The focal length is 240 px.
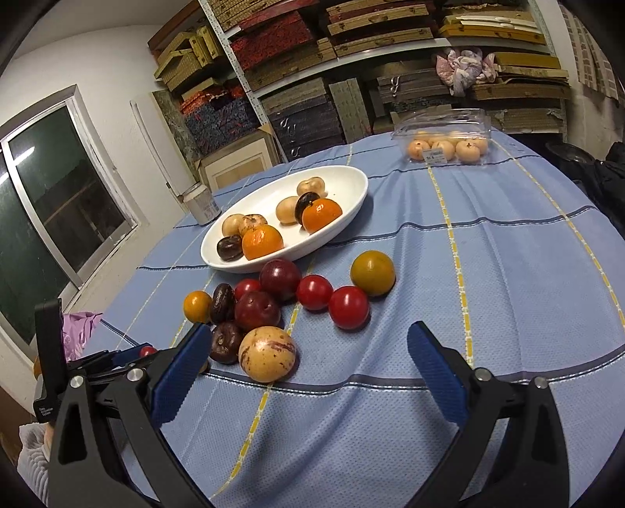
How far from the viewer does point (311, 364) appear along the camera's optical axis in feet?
0.56

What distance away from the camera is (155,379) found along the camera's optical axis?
63mm

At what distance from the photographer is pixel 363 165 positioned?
1.438 feet

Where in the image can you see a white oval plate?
(293, 238)

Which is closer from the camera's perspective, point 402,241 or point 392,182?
point 402,241

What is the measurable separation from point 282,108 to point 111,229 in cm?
128.1

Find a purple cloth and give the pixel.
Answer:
[80,332]

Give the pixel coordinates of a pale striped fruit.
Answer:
[268, 354]

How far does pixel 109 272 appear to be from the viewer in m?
1.02

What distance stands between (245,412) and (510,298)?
0.736 ft

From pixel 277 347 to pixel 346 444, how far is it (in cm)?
8.4

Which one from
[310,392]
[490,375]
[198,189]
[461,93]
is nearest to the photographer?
[490,375]

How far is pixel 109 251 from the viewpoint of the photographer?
107.6cm

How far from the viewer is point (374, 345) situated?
0.15 metres

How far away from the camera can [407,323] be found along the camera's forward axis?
0.542 ft

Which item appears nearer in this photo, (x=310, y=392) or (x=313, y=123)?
(x=310, y=392)

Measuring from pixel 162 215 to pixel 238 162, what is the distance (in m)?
0.61

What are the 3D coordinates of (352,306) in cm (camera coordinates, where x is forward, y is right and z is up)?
(17.1, 3.2, -3.6)

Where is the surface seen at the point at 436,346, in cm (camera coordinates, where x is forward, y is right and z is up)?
(8.2, 5.1, -3.6)

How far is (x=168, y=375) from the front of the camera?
0.07 meters
